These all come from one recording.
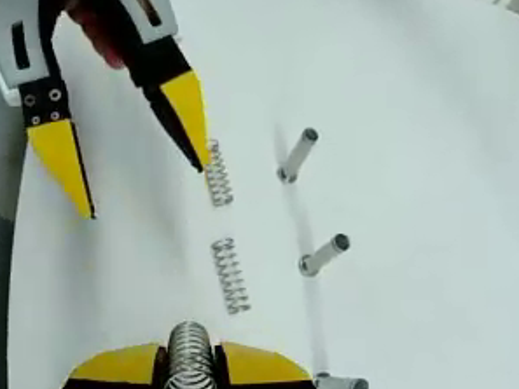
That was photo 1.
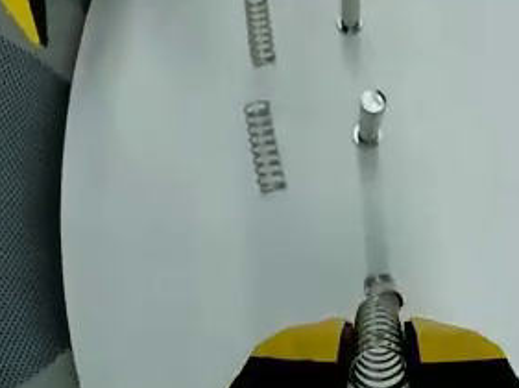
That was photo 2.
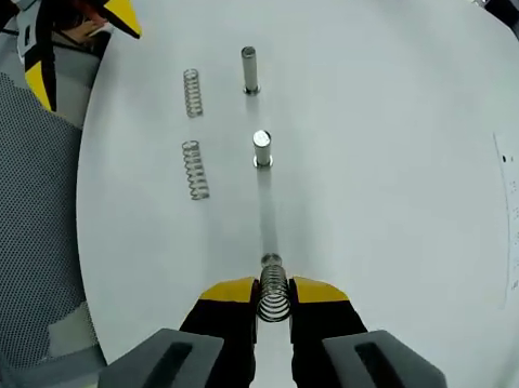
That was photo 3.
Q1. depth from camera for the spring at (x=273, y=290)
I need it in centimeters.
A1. 11.9cm

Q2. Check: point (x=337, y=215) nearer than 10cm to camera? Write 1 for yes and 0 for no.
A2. 0

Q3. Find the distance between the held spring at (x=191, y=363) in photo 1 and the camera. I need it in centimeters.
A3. 11.4cm

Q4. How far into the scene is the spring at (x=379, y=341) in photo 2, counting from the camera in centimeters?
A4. 11.4cm

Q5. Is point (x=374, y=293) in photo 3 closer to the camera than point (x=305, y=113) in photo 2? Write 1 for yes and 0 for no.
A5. 1

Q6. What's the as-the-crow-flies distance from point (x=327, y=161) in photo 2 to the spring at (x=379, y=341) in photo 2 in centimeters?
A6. 12.6cm

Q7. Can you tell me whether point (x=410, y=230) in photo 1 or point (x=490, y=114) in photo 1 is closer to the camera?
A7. point (x=410, y=230) in photo 1

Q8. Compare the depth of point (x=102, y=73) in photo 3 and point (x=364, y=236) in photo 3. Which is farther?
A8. point (x=102, y=73) in photo 3

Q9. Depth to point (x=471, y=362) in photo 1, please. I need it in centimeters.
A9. 26.8cm

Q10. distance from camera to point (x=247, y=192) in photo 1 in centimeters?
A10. 28.7cm

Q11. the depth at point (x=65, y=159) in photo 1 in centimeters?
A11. 14.7cm

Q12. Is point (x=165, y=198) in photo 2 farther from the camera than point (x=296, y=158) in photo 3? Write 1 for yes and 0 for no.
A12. 1

